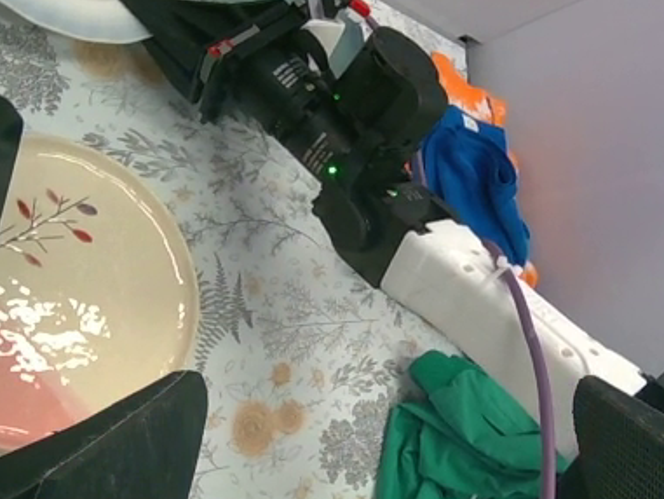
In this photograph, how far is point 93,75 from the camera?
20.83 inches

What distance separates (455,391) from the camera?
2.181 feet

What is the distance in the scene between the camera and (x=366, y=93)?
478 mm

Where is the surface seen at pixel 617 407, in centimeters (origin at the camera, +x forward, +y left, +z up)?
(11.6, -5.1, -2.8)

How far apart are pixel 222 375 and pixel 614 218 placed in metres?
0.51

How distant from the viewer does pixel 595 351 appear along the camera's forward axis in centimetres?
40.8

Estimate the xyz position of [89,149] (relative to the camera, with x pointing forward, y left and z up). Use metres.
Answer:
(0.502, 0.169, 0.069)

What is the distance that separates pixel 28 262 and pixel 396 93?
0.27m

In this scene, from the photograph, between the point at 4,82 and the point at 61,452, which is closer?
the point at 61,452

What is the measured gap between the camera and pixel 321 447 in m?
0.62

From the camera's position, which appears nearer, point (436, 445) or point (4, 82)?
point (4, 82)

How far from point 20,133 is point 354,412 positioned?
0.39 m

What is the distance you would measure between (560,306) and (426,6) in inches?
16.17

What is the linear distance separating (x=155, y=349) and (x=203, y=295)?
66 millimetres

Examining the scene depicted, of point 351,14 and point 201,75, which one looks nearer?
point 201,75

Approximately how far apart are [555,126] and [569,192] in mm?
91

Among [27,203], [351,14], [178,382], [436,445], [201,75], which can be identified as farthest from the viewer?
[436,445]

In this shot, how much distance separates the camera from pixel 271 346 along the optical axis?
59.9 cm

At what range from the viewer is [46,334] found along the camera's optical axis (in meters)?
0.46

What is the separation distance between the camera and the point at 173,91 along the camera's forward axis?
0.58 m

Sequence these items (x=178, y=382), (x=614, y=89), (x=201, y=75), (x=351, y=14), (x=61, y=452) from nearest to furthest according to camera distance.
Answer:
(x=61, y=452) → (x=178, y=382) → (x=201, y=75) → (x=351, y=14) → (x=614, y=89)

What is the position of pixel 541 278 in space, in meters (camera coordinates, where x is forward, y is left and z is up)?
(0.858, -0.269, -0.037)

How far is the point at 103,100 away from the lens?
0.53 meters
